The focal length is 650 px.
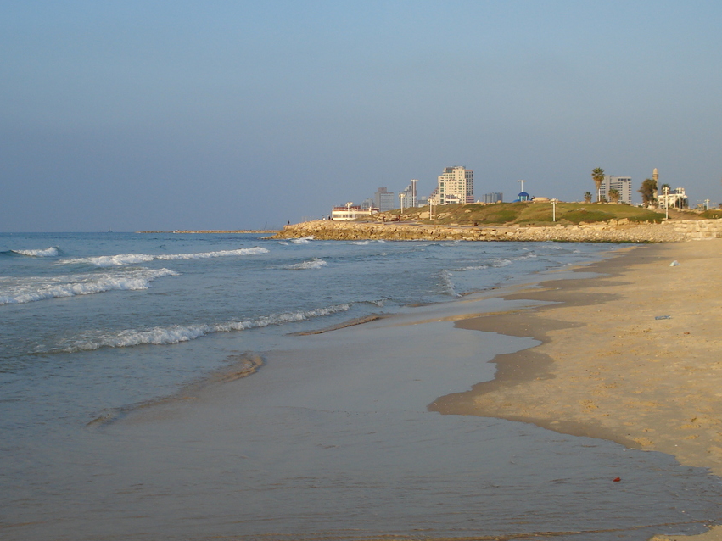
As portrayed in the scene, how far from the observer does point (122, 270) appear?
33.2m

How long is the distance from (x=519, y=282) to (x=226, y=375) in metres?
17.6

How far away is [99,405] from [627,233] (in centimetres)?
7091

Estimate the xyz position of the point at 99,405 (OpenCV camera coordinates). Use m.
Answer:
(-3.05, 1.58, 7.39)

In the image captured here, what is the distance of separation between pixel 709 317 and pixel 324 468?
931cm

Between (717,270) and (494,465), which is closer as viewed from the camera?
(494,465)

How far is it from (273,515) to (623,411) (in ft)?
13.2

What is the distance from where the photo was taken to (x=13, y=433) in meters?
6.27

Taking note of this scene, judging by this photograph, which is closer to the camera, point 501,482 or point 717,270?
point 501,482

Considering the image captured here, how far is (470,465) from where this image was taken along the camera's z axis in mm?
5400

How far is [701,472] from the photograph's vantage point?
16.5 feet

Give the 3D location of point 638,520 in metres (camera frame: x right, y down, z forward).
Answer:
(1.74, 1.58, 4.24)

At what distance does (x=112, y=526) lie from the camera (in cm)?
421

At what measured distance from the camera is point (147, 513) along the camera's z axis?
14.5ft

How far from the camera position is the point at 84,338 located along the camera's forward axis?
1174 cm

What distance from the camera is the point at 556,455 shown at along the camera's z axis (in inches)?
219

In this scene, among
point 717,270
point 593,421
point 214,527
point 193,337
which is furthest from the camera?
point 717,270

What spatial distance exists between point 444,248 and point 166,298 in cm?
4715

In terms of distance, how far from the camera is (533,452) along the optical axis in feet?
18.7

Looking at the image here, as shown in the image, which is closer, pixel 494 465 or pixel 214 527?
pixel 214 527

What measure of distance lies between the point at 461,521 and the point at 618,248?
5391 cm

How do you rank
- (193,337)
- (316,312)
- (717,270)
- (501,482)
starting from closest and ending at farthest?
(501,482) < (193,337) < (316,312) < (717,270)

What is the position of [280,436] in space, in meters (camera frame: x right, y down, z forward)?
(-0.79, 1.62, 6.30)
